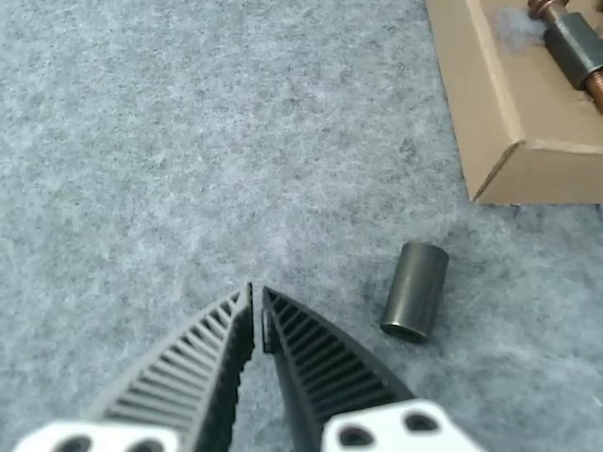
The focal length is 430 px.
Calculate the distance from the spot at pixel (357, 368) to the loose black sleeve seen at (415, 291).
6.8 centimeters

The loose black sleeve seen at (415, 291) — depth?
15.2 centimeters

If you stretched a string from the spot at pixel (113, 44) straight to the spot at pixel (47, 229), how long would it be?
10.2 centimeters

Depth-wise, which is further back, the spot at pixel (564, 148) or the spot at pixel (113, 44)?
the spot at pixel (113, 44)

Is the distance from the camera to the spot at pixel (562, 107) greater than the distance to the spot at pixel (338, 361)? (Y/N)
Y

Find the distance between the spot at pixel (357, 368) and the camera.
9.1 centimeters

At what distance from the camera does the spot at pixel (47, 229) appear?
17.7 centimeters

